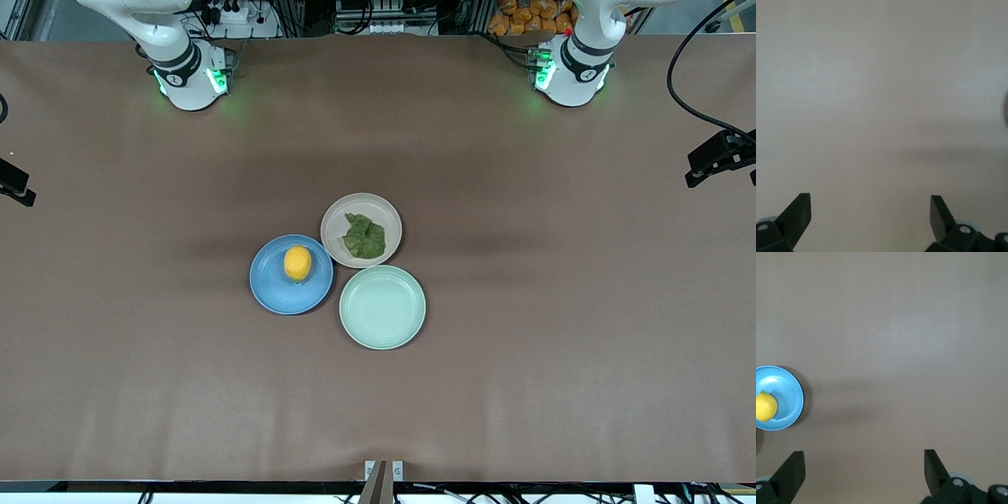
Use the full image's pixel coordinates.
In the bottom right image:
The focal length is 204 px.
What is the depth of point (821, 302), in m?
0.595
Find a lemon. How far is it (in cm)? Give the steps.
Location: (764, 406)
Opposite edges: (758, 419), (770, 395)
Size in the image = sqrt((770 - 758)^2 + (419 - 395)^2) = 27 px
Physical size ≈ 7.5 cm
Depth = focal length * physical size / size in the image = 204 * 7.5 / 27 = 56.7 cm
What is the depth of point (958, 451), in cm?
63.9
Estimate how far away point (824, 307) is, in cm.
59.7
